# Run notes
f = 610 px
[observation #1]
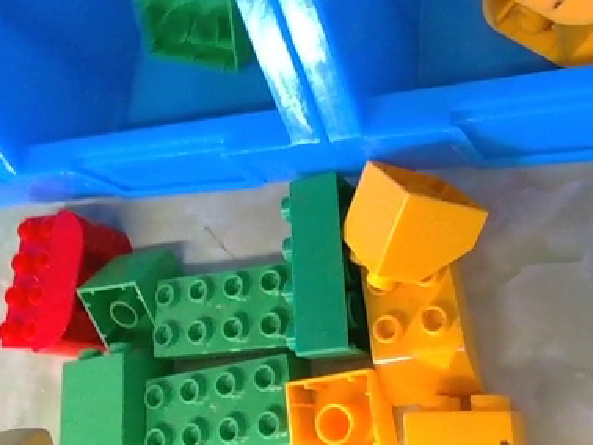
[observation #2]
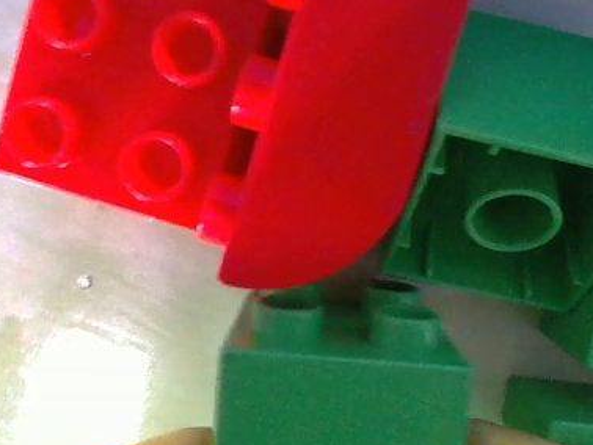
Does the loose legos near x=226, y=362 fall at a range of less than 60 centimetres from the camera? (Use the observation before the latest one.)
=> yes
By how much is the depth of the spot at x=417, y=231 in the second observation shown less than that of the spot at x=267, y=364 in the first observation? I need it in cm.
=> 12.7 centimetres
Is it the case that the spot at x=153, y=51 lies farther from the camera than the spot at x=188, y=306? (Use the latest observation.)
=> no
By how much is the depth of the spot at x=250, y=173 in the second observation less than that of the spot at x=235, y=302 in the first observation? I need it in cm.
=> 16.4 centimetres
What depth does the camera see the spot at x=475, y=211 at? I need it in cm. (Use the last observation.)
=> around 8.5 centimetres
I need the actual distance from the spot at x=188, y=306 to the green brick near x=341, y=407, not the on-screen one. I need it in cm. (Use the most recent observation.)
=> around 3.9 centimetres
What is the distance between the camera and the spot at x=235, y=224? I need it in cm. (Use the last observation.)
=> around 7.3 centimetres
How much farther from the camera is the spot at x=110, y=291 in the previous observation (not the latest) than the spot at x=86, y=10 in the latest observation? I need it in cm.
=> 18.3 centimetres
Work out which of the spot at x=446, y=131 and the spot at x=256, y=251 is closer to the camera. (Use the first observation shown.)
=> the spot at x=446, y=131
